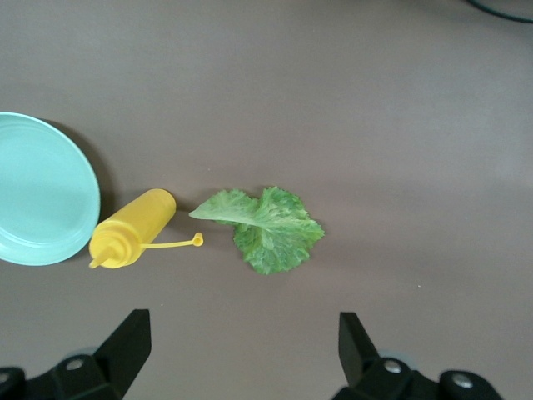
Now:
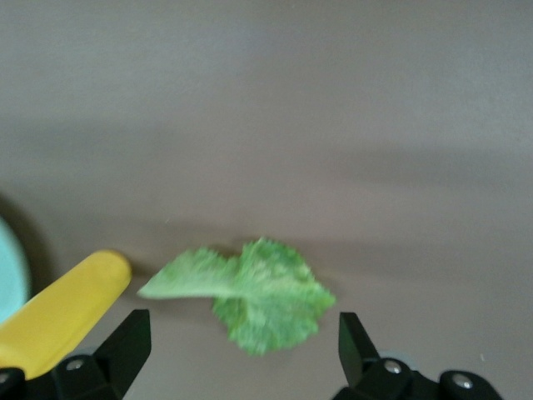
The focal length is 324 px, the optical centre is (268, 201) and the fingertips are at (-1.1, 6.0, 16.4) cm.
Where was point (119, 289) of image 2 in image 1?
[168, 217]
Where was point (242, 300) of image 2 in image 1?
[259, 229]
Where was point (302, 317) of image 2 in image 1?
[299, 247]
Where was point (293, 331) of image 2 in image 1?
[292, 256]
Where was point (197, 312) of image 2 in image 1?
[222, 241]
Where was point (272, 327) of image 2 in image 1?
[277, 252]
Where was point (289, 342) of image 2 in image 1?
[287, 266]
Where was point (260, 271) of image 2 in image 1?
[273, 210]
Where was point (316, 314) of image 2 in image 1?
[309, 246]
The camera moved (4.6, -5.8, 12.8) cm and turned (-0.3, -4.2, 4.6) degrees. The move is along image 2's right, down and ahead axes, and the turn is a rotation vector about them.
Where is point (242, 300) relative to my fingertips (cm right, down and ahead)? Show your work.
Same point in image 1: (259, 229)
Lens distortion: small
Without the rotation = (259, 229) rotated by (0.3, 4.2, -4.6) degrees = (285, 227)
Disparity in y = 227 − 300 = -73 px
Pixels from centre = 227 − 201 = 26 px
Depth = (focal length × move down − pixels from centre × move ahead) / disparity = (324 × (-5.8) − 26 × 12.8) / (-73) = (-1879.2 − 332.8) / (-73) = -2212 / (-73) = 30.3 cm
Right of the camera = (x − centre x) × depth / focal length = (242 − 268) × 30.3 / 324 = -2.4 cm
Down from the camera = (y − centre y) × depth / focal length = (300 − 201) × 30.3 / 324 = 9.3 cm
Offset = (right, down, depth) − fingertips = (-2.4, 9.3, 30.3) − (-1.1, 6.0, 16.4) = (-1.3, 3.3, 13.9) cm
Between the fingers? no
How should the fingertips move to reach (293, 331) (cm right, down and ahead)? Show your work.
Same point in image 1: (292, 256)
Lens distortion: small
Without the rotation = (292, 256) rotated by (0.3, 4.2, -4.6) degrees = (320, 252)
Disparity in y = 252 − 331 = -79 px
Pixels from centre = 252 − 201 = 51 px
Depth = (focal length × move down − pixels from centre × move ahead) / disparity = (324 × (-5.8) − 51 × 12.8) / (-79) = (-1879.2 − 652.8) / (-79) = -2532 / (-79) = 32.1 cm
Right of the camera = (x − centre x) × depth / focal length = (293 − 268) × 32.1 / 324 = 2.5 cm
Down from the camera = (y − centre y) × depth / focal length = (331 − 201) × 32.1 / 324 = 12.9 cm
Offset = (right, down, depth) − fingertips = (2.5, 12.9, 32.1) − (-1.1, 6.0, 16.4) = (3.6, 6.9, 15.7) cm
Between the fingers? no
